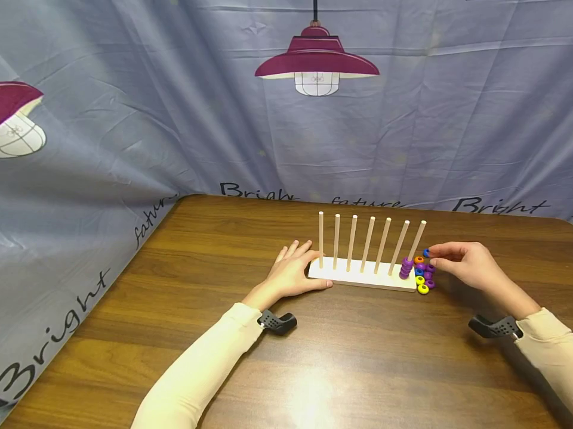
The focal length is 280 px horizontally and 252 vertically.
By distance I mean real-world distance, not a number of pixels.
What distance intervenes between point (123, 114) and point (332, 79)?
391mm

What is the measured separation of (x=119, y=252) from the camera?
1.915 ft

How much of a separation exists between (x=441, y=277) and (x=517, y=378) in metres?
0.203

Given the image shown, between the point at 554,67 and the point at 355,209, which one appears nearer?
the point at 554,67

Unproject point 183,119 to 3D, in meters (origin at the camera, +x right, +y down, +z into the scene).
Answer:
(-0.199, -0.208, 0.578)

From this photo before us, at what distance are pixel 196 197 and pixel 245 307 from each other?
43.0 cm

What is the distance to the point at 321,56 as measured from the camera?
449mm

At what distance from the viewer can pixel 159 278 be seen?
59.7 cm

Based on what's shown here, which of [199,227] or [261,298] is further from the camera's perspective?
[199,227]

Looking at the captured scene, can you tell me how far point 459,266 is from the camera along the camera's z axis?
0.436m

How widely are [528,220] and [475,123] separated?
0.343 metres

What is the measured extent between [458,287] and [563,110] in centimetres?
40.0

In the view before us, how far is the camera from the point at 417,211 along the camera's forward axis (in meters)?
0.702

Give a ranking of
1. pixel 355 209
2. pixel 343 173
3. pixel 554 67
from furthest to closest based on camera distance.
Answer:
pixel 355 209 → pixel 343 173 → pixel 554 67

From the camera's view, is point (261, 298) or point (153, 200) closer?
point (261, 298)

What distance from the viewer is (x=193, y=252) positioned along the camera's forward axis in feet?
2.095

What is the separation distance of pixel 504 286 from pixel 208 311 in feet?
1.618

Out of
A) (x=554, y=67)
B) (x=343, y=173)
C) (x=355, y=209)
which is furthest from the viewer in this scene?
(x=355, y=209)

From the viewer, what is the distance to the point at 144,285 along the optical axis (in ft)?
1.925

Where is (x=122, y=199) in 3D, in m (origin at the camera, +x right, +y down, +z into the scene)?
(-0.323, -0.033, 0.598)

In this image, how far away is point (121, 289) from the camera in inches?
23.04

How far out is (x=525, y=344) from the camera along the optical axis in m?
0.353

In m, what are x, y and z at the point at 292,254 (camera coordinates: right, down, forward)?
(0.013, 0.092, 0.579)
